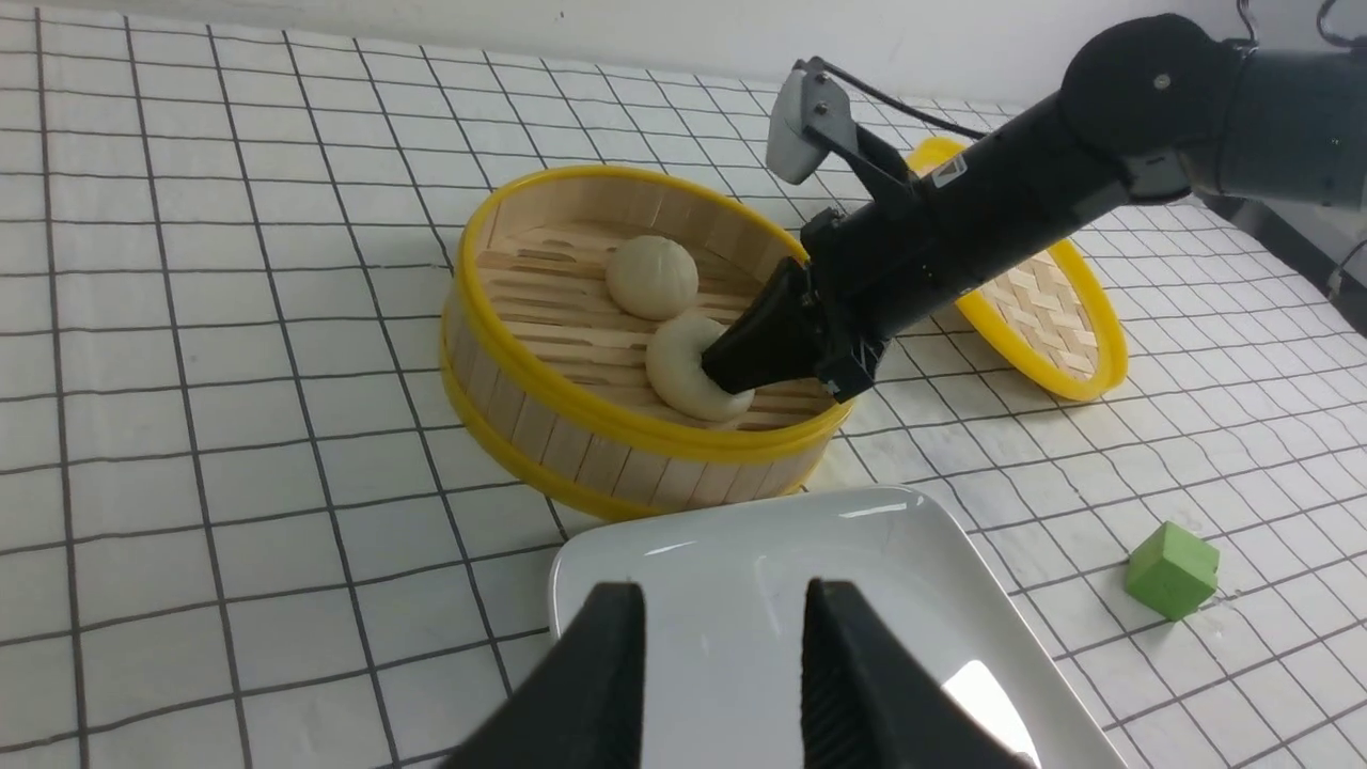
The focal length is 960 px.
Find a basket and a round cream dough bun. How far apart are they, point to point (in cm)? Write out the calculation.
Basket: at (562, 409), depth ≈ 42.4 cm
Round cream dough bun: at (653, 270), depth ≈ 52.1 cm
Difference in the image plane ≈ 8.2 cm
Depth difference = 52.1 - 42.4 = 9.7 cm
Distance = √(difference in the image plane² + depth difference²) = √(8.2² + 9.7²) = 12.7 cm
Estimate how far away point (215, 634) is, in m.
0.35
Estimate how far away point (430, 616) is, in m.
0.39
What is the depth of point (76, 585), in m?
0.35
